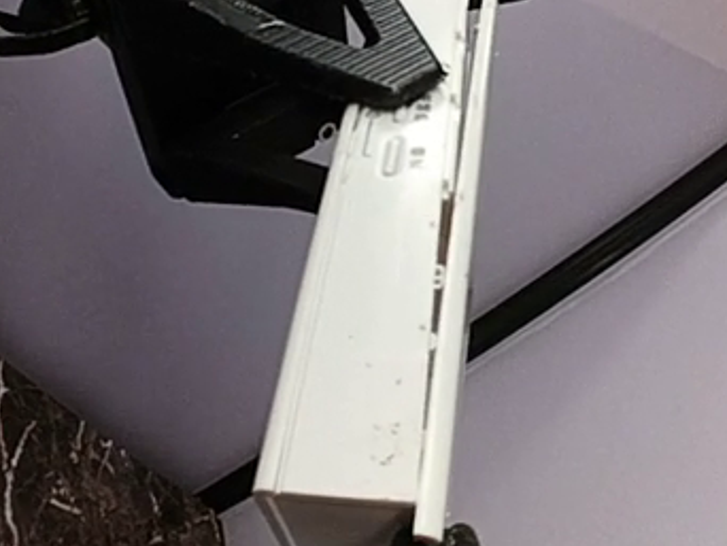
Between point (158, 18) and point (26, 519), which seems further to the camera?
point (26, 519)

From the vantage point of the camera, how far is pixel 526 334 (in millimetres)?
874

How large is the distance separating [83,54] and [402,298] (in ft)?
1.873

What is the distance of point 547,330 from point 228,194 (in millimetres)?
720

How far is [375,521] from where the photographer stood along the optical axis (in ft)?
0.302

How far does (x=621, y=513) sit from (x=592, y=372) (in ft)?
0.579

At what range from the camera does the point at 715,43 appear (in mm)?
747

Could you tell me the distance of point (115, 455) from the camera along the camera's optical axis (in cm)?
77.5

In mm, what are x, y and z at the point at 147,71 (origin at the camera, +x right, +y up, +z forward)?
(-56, 51, 177)

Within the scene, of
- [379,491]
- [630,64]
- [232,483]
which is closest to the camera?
[379,491]

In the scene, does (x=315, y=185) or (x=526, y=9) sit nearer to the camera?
(x=315, y=185)

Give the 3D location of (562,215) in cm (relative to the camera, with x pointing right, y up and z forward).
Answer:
(23.5, 6.6, 83.8)

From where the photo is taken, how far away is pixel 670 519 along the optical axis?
24.65 inches

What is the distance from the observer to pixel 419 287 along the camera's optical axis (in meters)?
0.109

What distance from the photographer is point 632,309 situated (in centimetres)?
80.8

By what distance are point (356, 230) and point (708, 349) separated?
71.0cm

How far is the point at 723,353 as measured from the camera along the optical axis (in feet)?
2.310

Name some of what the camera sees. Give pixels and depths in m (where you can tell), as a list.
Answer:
- remote [377,289]: 0.110 m
- thin white cover strip [466,245]
